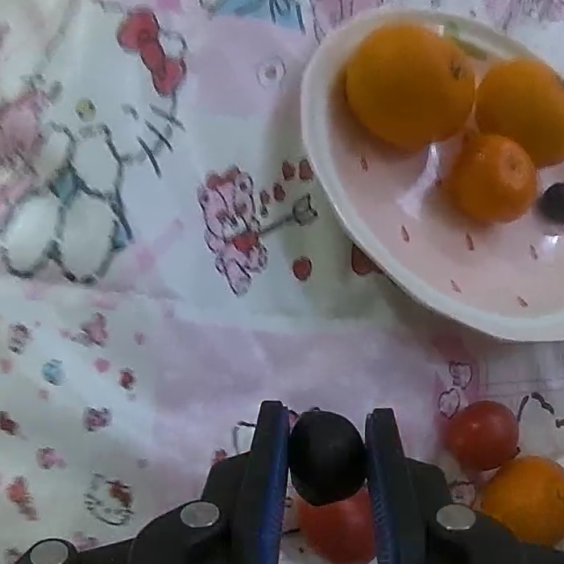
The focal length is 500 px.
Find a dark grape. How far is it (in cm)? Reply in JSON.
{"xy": [325, 454], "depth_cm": 10.8}
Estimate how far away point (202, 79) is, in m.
0.211
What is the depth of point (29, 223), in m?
0.166
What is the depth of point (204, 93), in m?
0.210
